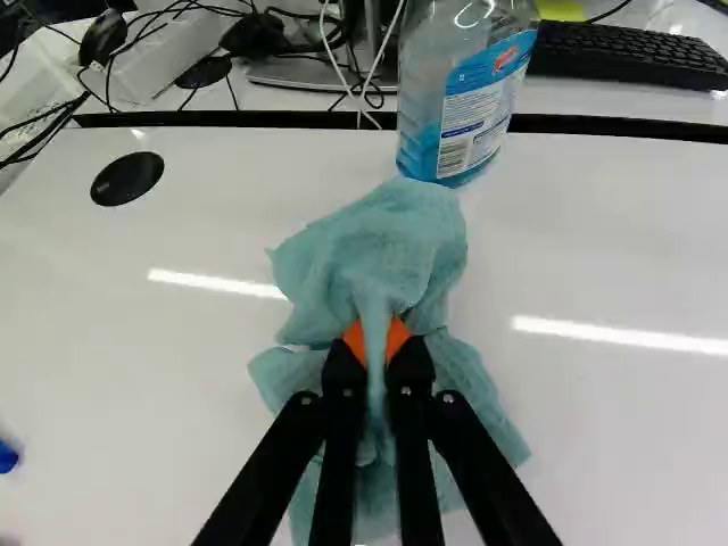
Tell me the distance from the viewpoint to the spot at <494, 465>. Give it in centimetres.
9.5 cm.
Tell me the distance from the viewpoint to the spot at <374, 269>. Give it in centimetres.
14.9 cm.
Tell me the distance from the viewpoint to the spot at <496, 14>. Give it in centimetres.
16.8 cm.
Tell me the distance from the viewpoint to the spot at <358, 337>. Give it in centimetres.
13.3 cm.
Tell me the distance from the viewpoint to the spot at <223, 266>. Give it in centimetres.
25.3 cm.
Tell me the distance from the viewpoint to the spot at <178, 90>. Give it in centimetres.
39.0 cm.
